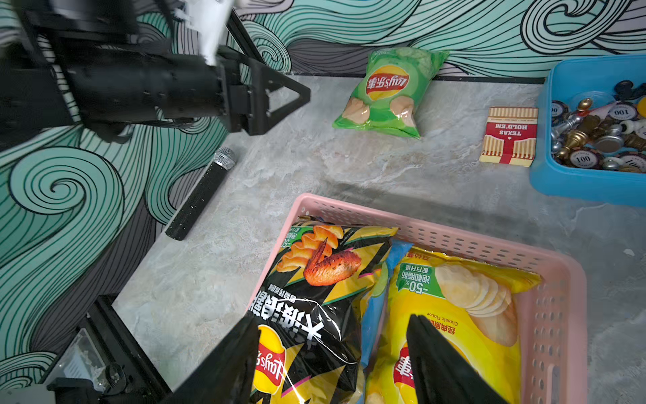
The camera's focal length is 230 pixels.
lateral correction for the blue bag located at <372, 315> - right
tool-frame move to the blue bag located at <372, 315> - right by 50 mm, down by 146 mm, forward by 121 mm
